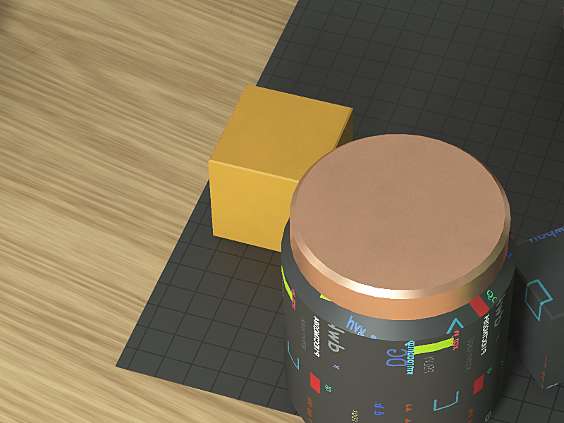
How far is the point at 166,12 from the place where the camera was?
2.843ft

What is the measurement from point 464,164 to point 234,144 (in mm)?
113

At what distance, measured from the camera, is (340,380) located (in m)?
0.672

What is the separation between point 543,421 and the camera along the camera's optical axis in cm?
71.5

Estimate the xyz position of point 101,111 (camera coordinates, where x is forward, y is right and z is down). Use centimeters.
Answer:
(82.6, -7.6, -4.2)

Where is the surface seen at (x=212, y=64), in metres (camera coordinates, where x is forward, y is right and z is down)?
(0.844, -0.030, -0.063)

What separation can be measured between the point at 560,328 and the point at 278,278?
120 millimetres

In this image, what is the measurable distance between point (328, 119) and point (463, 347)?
136 mm

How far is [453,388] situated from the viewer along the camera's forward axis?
673 mm

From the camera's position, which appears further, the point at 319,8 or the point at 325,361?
the point at 319,8

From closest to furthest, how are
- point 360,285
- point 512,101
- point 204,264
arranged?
point 360,285 < point 204,264 < point 512,101

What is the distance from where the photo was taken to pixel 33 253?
775 millimetres

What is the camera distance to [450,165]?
0.671m

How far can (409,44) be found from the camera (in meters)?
0.849

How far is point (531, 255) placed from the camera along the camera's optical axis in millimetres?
712

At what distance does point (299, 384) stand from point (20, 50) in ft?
0.775

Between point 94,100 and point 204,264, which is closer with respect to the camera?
point 204,264
